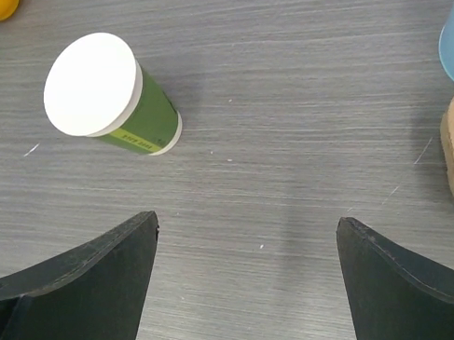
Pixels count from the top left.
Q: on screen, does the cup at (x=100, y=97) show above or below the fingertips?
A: above
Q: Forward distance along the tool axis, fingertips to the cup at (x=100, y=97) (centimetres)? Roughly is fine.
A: 16
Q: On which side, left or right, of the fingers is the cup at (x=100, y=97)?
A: left
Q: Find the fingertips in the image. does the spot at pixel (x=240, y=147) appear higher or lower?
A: higher
